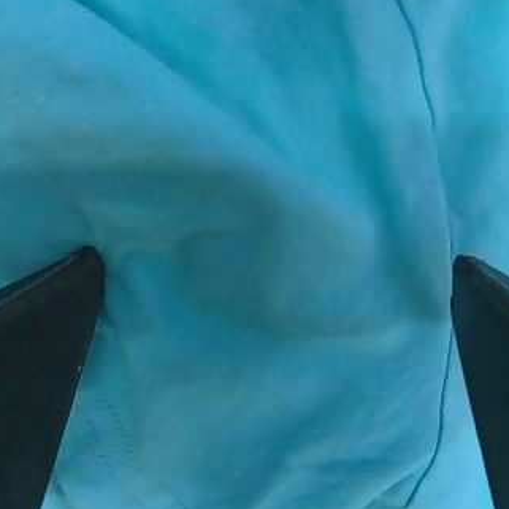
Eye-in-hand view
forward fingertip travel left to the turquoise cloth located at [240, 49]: 38 mm
